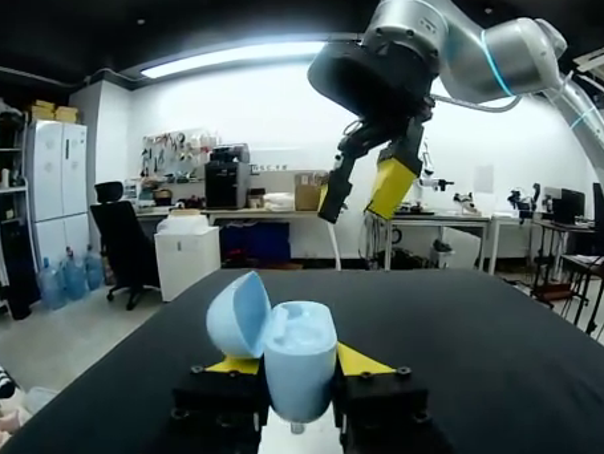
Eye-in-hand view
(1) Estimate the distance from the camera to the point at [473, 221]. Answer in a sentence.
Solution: The point at [473, 221] sits about 2.06 m away.
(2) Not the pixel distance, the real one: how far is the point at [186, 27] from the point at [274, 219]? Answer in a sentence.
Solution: The distance is about 2.47 m.
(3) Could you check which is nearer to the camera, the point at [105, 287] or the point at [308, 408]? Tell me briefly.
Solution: Going with the point at [308, 408].
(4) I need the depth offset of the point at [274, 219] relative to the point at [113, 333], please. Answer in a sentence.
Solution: The point at [274, 219] is 1.40 m farther back.
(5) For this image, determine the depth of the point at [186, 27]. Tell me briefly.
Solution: Close to 2.34 m.
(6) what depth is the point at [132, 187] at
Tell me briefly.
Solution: Roughly 3.15 m from the viewpoint.
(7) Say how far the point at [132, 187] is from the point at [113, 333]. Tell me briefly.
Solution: About 2.19 m apart.
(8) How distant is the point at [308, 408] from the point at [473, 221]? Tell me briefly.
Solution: Around 2.45 m.
